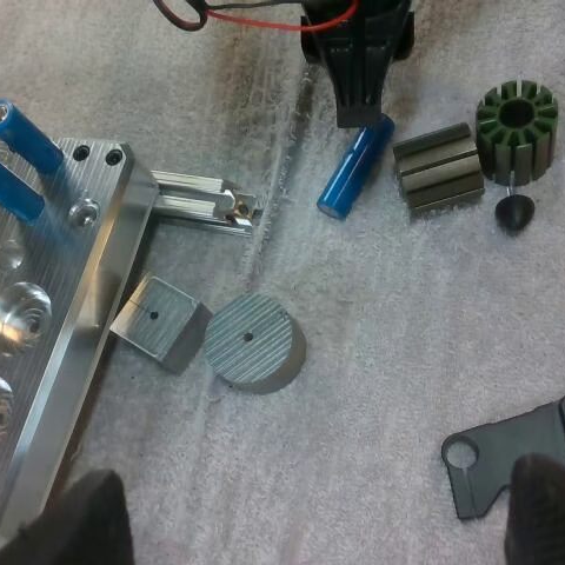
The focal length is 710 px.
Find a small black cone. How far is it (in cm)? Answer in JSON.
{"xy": [514, 212], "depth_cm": 37.7}
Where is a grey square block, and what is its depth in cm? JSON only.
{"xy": [159, 321], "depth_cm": 39.6}
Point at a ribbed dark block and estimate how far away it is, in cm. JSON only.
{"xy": [436, 168], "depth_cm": 37.7}
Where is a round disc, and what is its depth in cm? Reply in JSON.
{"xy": [253, 341], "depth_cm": 37.7}
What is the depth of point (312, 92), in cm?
45.5
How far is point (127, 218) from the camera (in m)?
0.41
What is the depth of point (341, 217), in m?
0.42
